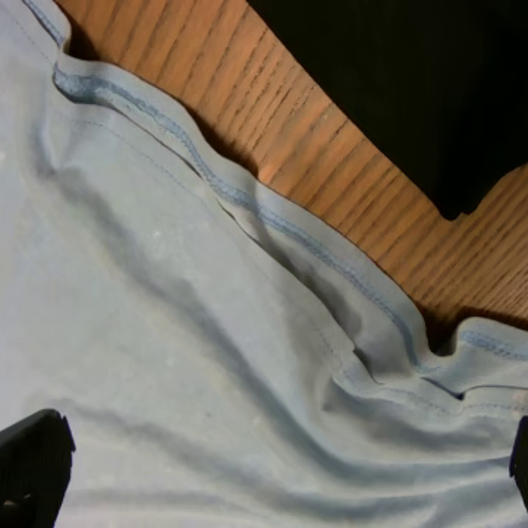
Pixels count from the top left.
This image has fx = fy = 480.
[INFO] the grey garment at pixel x=77, y=272 along-axis distance ahead of gripper: 0.144 m.
